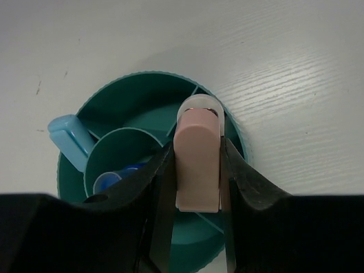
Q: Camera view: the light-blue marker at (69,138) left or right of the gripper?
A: left
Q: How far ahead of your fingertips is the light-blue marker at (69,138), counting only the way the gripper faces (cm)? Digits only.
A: 2.7
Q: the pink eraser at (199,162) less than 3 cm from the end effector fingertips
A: yes
